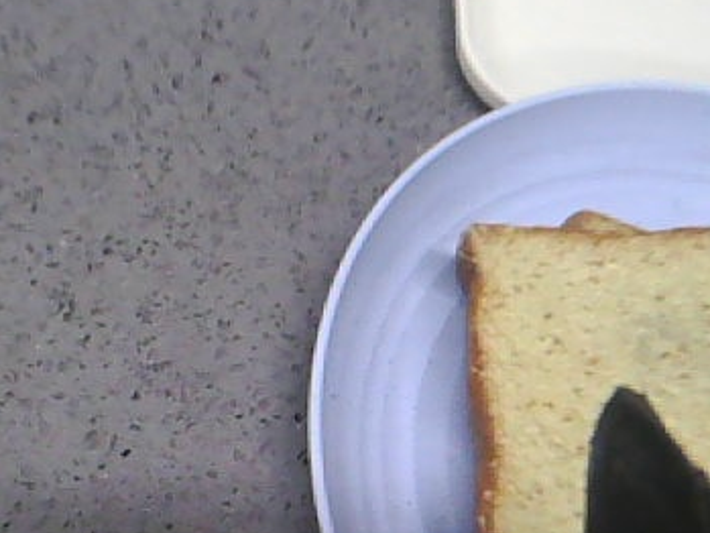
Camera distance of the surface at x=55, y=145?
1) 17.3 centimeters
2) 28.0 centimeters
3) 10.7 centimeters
2
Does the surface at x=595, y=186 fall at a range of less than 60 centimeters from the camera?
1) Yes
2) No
1
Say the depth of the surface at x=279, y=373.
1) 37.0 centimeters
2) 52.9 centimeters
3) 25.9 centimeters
3
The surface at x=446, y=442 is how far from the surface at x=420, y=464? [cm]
1.0 centimeters
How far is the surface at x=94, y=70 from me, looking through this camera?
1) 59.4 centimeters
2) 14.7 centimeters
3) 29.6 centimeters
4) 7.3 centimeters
3
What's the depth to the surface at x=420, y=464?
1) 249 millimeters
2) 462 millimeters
1
